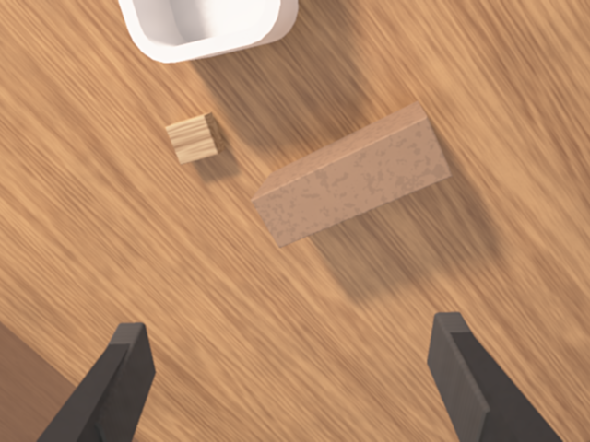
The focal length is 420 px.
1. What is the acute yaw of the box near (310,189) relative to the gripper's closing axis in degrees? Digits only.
28
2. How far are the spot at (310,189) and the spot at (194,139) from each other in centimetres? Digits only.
10
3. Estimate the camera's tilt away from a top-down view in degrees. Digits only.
26
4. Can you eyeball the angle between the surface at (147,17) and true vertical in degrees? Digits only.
0
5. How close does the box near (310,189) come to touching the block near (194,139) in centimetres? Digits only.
4
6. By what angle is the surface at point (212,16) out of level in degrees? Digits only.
0
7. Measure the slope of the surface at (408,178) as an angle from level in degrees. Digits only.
0
